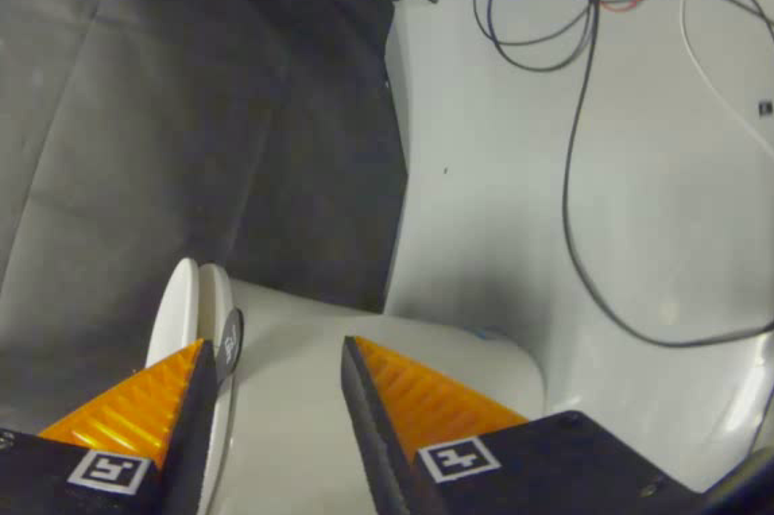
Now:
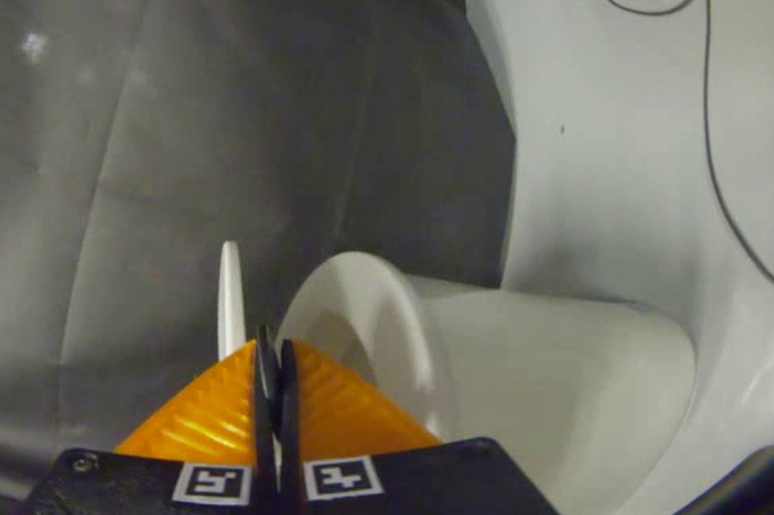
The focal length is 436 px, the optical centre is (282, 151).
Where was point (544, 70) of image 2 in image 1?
[441, 114]
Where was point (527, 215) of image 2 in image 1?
[411, 248]
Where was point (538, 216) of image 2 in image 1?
[420, 250]
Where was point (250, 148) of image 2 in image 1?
[157, 172]
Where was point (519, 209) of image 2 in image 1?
[404, 243]
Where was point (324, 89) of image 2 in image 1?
[226, 124]
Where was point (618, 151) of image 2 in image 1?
[490, 192]
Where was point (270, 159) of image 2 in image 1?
[174, 182]
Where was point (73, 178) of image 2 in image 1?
[9, 187]
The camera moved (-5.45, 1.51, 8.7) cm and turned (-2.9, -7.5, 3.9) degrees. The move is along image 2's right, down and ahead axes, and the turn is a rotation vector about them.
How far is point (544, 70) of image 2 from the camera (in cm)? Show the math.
Same point in image 1: (441, 114)
Lens distortion: too large to triangulate
Depth by eye ≈ 59.2 cm
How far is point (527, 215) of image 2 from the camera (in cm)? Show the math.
Same point in image 1: (411, 248)
Lens distortion: too large to triangulate
Depth by eye ≈ 54.0 cm
